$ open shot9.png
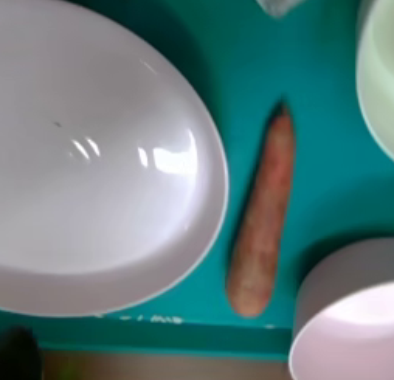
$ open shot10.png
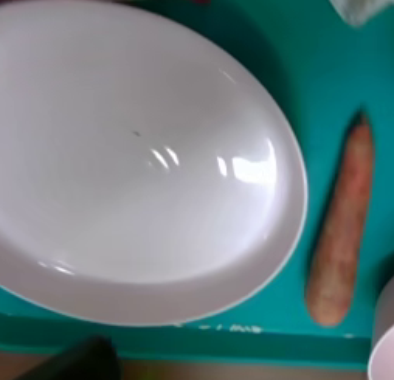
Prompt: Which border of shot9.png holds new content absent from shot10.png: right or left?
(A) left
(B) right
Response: B

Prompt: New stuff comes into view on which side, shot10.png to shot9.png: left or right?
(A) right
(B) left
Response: A

